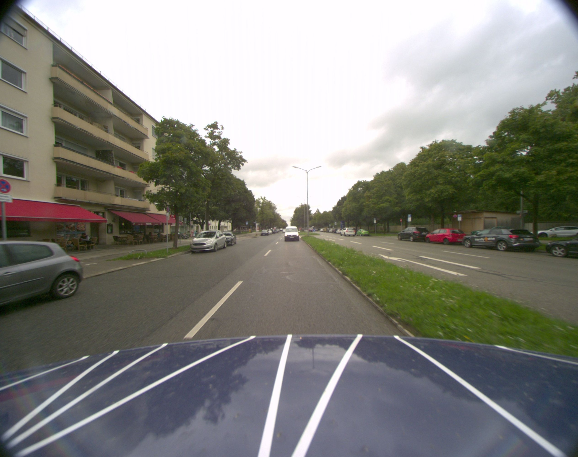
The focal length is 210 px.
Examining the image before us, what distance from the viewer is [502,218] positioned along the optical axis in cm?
3151

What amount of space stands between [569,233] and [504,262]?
1042 inches

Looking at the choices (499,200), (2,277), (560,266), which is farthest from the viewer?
(499,200)

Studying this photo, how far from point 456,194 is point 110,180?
3453 centimetres

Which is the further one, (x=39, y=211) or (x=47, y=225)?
(x=47, y=225)

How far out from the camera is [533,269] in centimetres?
803

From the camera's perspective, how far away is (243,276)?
7.40 m

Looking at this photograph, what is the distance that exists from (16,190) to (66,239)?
4.30 m

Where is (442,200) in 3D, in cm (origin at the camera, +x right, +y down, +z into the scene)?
(1695, -301, 2279)

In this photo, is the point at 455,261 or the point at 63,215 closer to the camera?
the point at 455,261

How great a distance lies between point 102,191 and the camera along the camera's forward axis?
750 inches

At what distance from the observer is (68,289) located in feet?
16.9

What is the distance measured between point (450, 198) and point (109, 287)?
89.0ft

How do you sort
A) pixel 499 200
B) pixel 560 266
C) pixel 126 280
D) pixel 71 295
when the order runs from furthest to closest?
pixel 499 200, pixel 560 266, pixel 126 280, pixel 71 295

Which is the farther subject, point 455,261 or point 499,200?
point 499,200

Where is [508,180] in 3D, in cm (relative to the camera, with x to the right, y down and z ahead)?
(1393, -305, 1315)

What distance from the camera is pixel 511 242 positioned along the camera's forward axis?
1279cm

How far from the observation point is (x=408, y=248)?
16391 millimetres

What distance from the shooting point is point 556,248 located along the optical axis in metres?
10.6

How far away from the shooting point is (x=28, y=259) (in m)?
4.58

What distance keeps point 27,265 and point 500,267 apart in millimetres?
14779

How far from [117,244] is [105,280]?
15.1 meters

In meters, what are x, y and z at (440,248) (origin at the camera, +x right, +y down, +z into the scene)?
(12.08, 1.58, 16.47)
